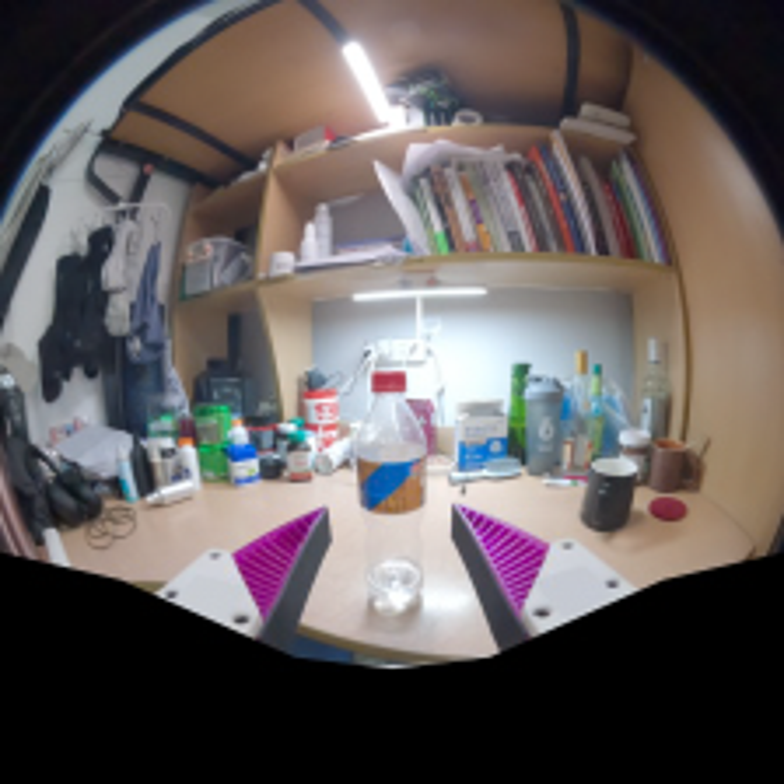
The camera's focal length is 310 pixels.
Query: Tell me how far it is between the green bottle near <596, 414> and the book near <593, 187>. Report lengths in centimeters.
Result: Around 55 cm.
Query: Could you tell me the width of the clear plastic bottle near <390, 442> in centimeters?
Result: roughly 5 cm
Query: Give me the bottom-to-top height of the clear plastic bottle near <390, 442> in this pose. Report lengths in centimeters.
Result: It's 24 cm tall.
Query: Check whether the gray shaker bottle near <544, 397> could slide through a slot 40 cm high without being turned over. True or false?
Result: true
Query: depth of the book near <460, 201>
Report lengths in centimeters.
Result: Estimated at 56 cm.
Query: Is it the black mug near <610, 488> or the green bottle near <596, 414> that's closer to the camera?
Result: The black mug is nearer the lens.
